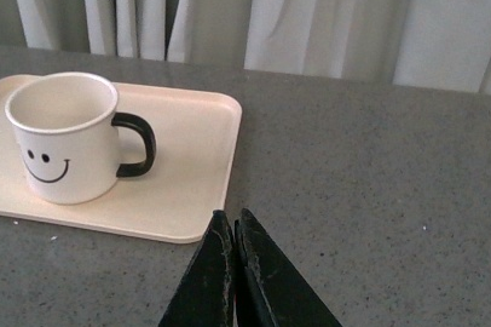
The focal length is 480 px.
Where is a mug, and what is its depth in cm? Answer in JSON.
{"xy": [63, 115], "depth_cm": 44.2}
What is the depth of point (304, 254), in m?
0.38
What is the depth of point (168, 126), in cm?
52.8
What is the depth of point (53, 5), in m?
0.66
